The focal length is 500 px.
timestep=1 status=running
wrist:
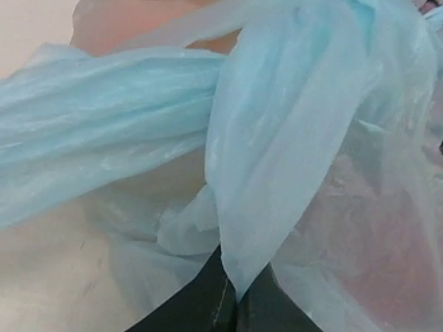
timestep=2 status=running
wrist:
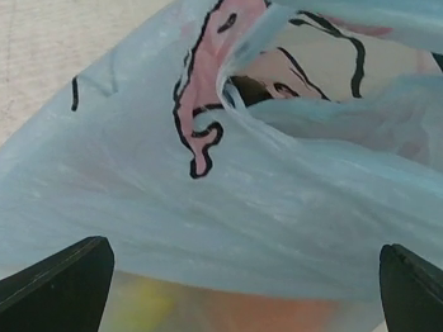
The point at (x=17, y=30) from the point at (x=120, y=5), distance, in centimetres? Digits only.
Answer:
7.4
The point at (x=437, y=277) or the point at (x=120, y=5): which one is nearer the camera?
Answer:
point at (x=437, y=277)
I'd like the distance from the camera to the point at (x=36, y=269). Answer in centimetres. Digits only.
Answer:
11.6
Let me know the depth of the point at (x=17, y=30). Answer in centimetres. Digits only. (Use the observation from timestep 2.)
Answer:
36.5
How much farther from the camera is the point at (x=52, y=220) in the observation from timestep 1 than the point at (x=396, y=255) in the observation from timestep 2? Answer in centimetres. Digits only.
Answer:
12.6
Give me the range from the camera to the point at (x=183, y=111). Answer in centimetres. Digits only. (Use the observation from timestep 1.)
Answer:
16.0
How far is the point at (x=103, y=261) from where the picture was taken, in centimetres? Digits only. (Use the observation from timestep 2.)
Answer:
14.5
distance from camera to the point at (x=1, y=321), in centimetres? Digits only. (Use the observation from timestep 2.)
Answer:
9.1
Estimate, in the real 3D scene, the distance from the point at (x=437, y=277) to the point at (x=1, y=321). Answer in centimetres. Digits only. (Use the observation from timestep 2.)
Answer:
9.0
